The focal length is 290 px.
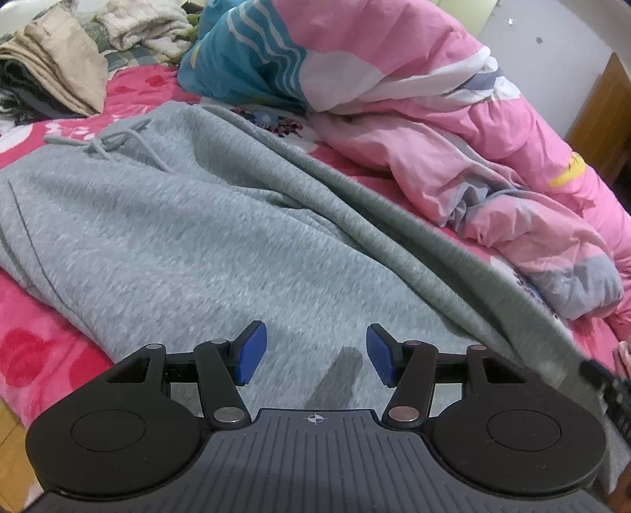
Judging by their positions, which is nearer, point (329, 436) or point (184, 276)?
point (329, 436)

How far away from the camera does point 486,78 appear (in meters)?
0.354

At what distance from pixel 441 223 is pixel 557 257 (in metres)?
0.257

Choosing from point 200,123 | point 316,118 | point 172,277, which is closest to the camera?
point 172,277

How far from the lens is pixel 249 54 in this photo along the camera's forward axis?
13.88 inches

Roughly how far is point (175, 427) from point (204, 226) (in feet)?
0.504

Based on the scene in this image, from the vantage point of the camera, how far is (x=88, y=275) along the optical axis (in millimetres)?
132

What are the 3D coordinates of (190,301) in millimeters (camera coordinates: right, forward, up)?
(-72, 157, -25)

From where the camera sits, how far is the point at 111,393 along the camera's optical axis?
0.059 m

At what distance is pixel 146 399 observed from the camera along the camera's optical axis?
61mm

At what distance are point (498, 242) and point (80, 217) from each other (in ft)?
1.887

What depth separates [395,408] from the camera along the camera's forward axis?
0.215 feet

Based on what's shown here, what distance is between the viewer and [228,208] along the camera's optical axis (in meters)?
0.198

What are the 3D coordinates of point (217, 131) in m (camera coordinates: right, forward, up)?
(-0.104, 0.279, 0.133)

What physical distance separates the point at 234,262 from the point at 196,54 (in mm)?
437

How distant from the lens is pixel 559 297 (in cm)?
40.1

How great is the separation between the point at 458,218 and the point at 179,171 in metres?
0.409

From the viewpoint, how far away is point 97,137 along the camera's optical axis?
0.240 metres

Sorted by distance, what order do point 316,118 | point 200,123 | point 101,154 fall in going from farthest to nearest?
point 316,118 > point 200,123 > point 101,154

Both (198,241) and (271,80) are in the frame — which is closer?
(198,241)

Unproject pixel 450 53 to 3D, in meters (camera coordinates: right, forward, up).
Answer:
(0.193, 0.319, 0.294)

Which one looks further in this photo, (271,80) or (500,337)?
(271,80)

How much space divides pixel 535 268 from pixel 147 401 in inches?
22.38
